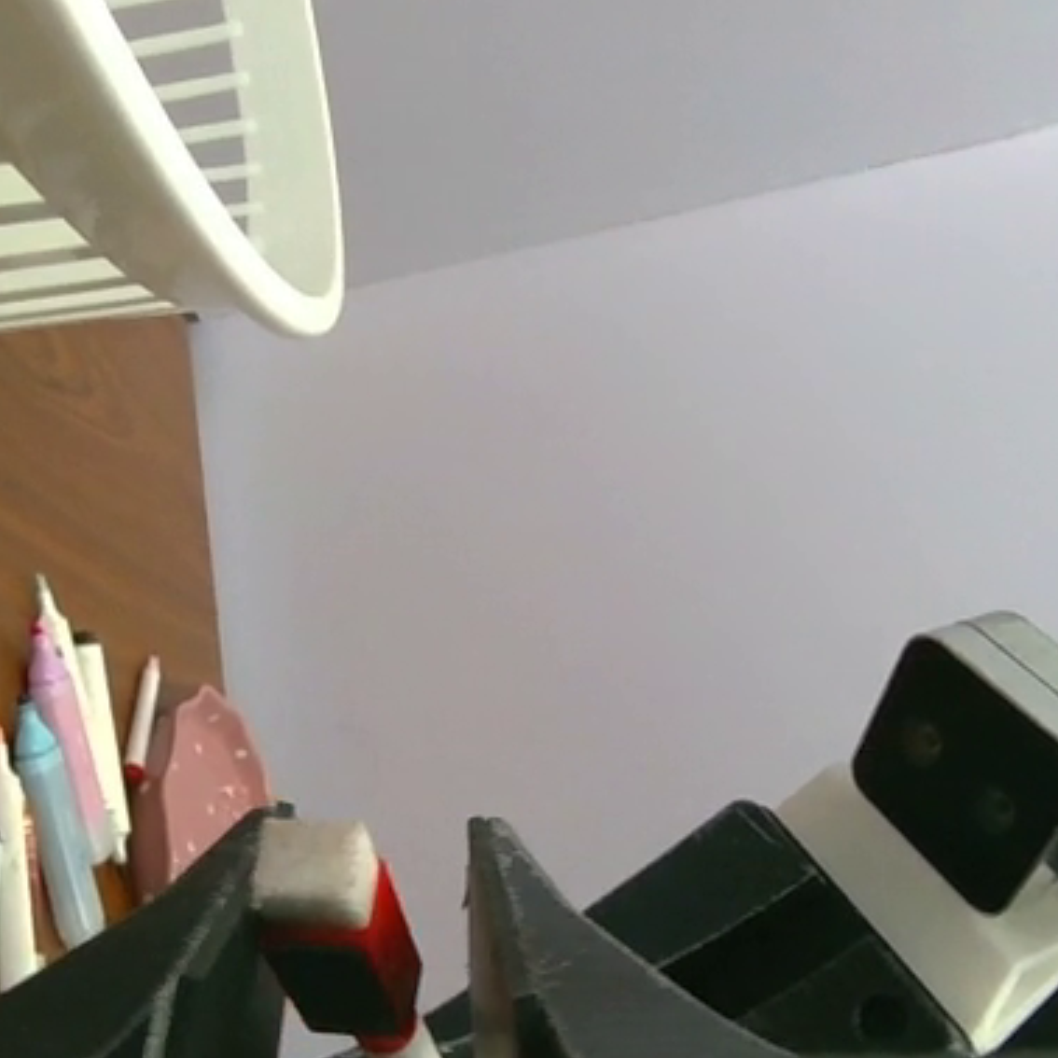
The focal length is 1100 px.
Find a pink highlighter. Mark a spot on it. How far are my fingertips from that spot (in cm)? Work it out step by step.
Where the fingertips would meet: at (380, 850), depth: about 14.8 cm
Pink highlighter: at (51, 687), depth: about 44.4 cm
Forward = object depth - fingertip depth = 44.4 - 14.8 = 29.6 cm
Right of the fingertips: about -15.0 cm
Down from the fingertips: about -1.7 cm
Straight-line distance = sqrt(forward^2 + right^2 + down^2) = sqrt(29.6^2 + (-15.0)^2 + (-1.7)^2) = 33.2 cm
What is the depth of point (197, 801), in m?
0.601
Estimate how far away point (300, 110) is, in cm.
43.7
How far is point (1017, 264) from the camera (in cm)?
75.6
